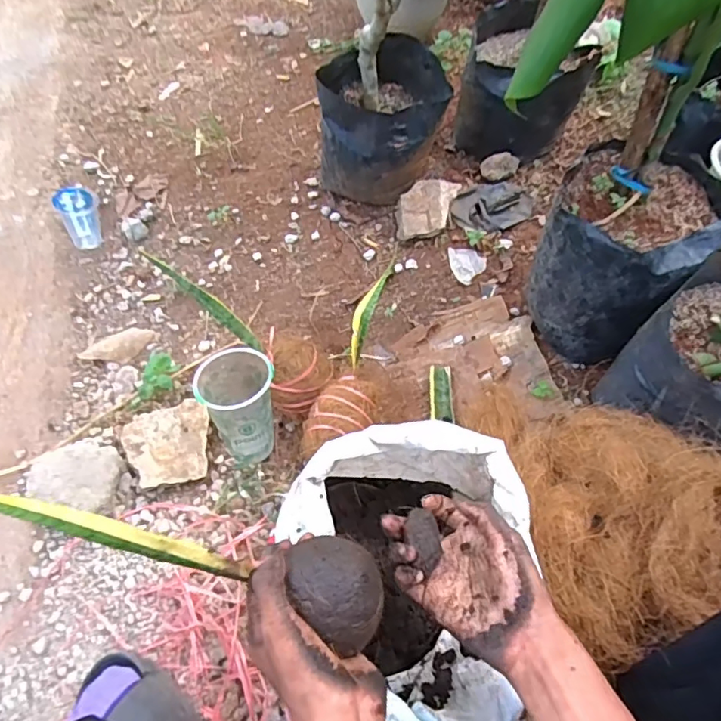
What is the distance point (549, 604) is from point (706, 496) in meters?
0.24

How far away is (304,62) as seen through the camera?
1.17 metres

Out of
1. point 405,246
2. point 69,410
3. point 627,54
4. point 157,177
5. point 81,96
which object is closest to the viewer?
point 627,54

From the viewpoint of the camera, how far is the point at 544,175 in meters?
0.94

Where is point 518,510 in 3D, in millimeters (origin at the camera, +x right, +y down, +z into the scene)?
(137, 130, 466)

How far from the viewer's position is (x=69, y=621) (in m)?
0.63

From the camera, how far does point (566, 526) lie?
19.80 inches

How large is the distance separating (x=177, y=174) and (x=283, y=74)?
0.33m

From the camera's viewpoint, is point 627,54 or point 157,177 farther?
point 157,177

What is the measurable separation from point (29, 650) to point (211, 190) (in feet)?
2.45

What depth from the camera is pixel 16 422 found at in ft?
2.49

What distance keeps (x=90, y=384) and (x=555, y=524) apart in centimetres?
65.9

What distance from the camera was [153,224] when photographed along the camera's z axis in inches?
36.98

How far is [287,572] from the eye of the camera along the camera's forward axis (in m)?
0.35

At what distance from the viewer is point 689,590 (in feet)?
1.55

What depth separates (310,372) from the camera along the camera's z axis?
2.309ft

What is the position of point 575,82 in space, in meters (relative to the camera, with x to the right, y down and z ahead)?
(0.345, -0.446, 0.866)

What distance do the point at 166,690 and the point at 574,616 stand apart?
423 millimetres

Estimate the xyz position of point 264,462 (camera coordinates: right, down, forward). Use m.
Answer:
(-0.130, 0.138, 0.734)

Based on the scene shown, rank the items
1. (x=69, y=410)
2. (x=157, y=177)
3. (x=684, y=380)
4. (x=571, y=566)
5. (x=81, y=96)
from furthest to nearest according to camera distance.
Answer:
(x=81, y=96)
(x=157, y=177)
(x=69, y=410)
(x=684, y=380)
(x=571, y=566)

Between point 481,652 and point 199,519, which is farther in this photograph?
point 199,519

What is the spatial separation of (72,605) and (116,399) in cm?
27.4

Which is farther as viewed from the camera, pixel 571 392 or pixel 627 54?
pixel 571 392
